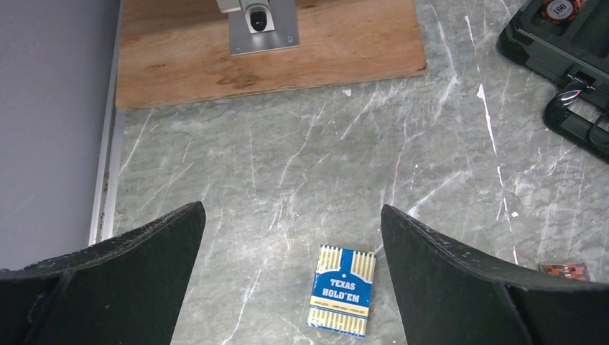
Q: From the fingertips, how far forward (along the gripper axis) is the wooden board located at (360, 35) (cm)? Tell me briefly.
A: Approximately 34.7 centimeters.
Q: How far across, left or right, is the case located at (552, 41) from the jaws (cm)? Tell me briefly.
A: Close to 30.0 centimeters right.
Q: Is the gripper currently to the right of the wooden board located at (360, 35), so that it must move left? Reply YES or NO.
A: NO
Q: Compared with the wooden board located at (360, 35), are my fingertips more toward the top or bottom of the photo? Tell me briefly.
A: The fingertips are closer to the bottom edge than the wooden board located at (360, 35).
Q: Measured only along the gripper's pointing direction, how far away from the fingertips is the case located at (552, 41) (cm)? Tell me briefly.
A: 27.5 centimeters or so.
